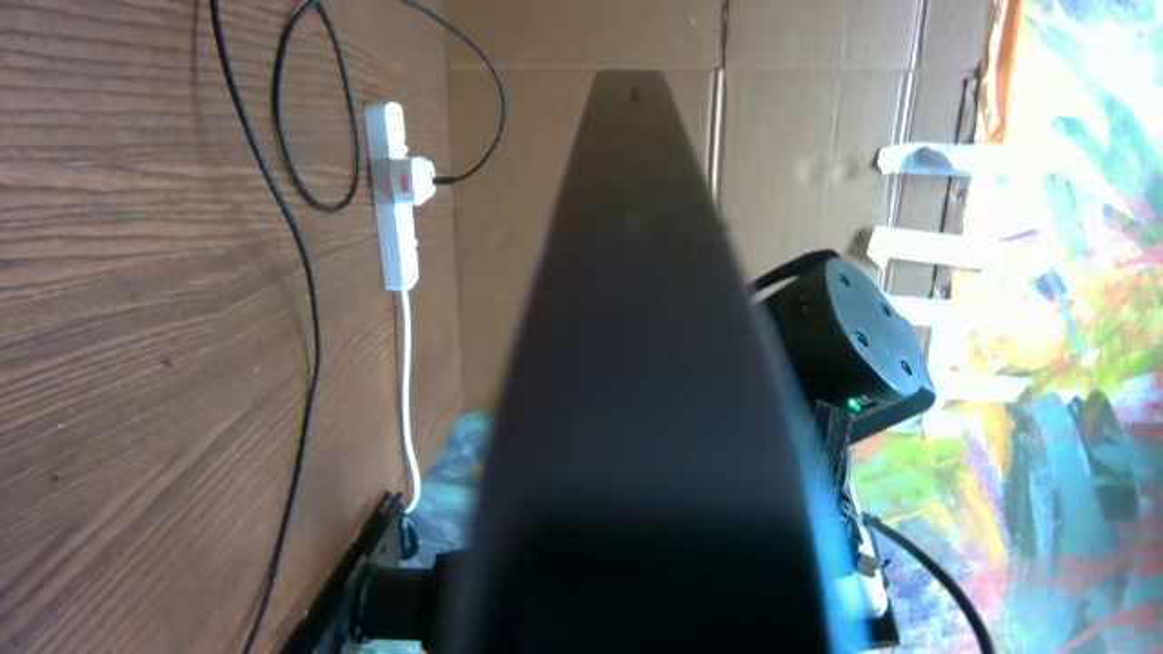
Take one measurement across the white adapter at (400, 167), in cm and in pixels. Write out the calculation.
Actual size ~ 20.3 cm
Edges: (392, 103), (416, 281)
Apparent size = sqrt((416 - 392)**2 + (281 - 103)**2) = 180 px
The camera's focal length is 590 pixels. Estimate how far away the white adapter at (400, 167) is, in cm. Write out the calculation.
Distance = focal length * actual size / apparent size = 590 * 20.3 / 180 = 66.5 cm
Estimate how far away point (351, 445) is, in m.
0.59
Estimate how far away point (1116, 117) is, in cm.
95.8
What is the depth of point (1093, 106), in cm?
95.4
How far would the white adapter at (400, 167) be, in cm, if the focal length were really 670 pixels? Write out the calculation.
Distance = focal length * actual size / apparent size = 670 * 20.3 / 180 = 75.6 cm
